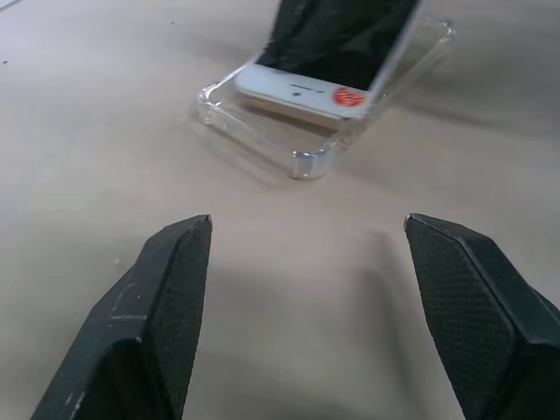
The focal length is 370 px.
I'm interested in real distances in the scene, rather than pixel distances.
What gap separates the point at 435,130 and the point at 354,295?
0.264 feet

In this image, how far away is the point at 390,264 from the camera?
108 mm

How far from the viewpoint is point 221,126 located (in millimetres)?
147

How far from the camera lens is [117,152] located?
13.7 centimetres

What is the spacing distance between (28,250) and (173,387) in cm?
7.5

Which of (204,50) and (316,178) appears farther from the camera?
(204,50)

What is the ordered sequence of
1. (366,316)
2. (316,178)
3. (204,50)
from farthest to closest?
(204,50) > (316,178) > (366,316)

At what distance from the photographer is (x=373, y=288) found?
103 millimetres

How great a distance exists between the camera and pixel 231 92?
0.16 m

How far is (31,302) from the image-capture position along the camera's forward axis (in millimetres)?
100

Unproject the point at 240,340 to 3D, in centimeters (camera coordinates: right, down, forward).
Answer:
(-1.0, 3.2, 9.1)

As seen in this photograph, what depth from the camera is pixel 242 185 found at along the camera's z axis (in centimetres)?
12.8

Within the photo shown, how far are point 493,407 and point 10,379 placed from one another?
0.346 feet

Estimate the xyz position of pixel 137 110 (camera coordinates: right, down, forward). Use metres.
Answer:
(-0.059, -0.041, 0.152)

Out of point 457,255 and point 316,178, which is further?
point 316,178

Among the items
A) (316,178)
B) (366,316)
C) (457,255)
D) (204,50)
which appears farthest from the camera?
(204,50)

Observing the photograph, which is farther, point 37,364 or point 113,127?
point 113,127

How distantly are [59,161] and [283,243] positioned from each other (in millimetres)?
90

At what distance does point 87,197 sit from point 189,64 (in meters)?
0.08

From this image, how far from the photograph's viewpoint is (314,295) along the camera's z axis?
0.10 metres

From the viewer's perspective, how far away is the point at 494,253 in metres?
0.07

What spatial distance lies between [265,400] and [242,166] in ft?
0.26

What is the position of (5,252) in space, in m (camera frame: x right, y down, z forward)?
(-0.084, 0.013, 0.110)
